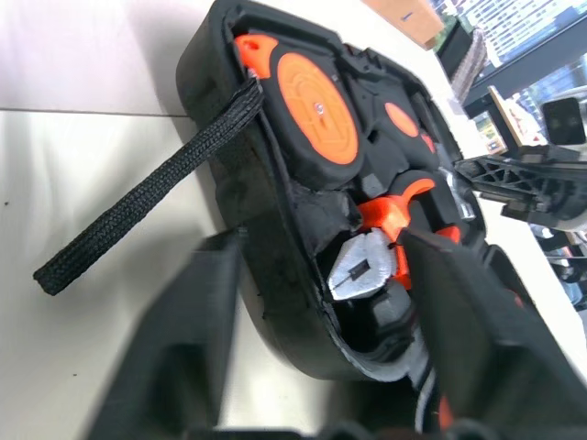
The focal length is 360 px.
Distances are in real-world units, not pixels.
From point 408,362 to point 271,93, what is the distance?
0.103 metres

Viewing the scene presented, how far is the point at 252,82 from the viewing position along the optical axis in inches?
4.33

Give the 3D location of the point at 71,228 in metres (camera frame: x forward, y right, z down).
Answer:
(0.093, -0.057, 0.001)

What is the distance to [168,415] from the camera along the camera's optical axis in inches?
2.68

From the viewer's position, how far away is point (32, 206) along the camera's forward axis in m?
0.088

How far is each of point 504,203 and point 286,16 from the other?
22.1cm

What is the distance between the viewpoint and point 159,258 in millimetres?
106

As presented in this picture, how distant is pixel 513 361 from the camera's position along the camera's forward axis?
0.222 ft

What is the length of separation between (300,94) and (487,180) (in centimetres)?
19.2

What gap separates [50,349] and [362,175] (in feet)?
0.422

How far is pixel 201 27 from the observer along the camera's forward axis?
12.3 centimetres

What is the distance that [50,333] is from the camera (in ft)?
0.268

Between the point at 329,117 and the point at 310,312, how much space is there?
0.247ft

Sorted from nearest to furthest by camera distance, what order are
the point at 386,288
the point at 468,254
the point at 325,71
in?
1. the point at 468,254
2. the point at 386,288
3. the point at 325,71

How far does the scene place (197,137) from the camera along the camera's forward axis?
107mm

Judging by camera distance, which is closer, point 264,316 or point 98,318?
point 98,318

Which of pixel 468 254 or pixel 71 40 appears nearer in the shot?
pixel 468 254

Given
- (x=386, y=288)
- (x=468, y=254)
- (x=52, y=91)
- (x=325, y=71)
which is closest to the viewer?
(x=468, y=254)

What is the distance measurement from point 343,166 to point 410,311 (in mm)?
61

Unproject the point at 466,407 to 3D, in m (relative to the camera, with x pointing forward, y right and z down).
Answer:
(0.076, 0.036, 0.039)

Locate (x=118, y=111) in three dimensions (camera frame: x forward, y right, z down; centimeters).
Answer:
(11.8, -5.8, -3.7)

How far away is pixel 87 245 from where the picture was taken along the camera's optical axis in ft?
0.262

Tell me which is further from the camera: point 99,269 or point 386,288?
point 386,288
